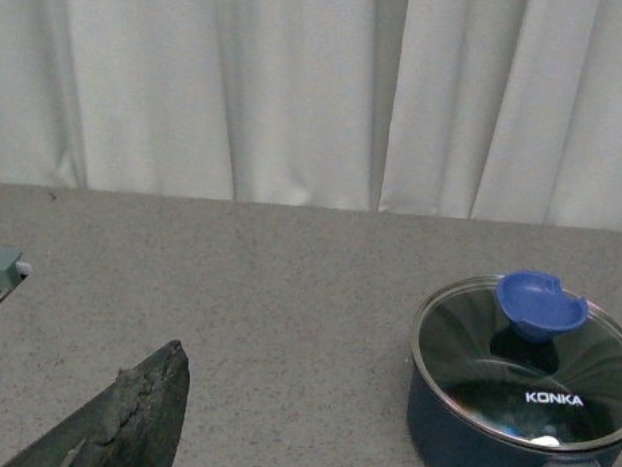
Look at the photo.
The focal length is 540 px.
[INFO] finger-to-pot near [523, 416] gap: 10.1 inches.
